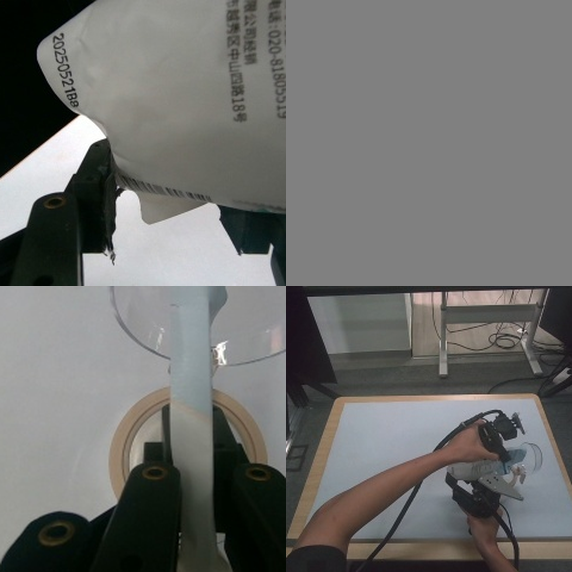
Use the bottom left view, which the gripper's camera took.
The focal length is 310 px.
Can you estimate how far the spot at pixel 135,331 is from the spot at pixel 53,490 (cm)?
approx. 16.1cm
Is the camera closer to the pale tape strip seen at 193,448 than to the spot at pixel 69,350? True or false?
true
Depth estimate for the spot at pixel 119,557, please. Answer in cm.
approx. 5.3cm
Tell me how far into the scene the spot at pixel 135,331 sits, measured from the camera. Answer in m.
approx. 0.116m
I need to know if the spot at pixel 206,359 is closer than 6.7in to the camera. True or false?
true
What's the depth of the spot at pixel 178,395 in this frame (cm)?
approx. 9.0cm
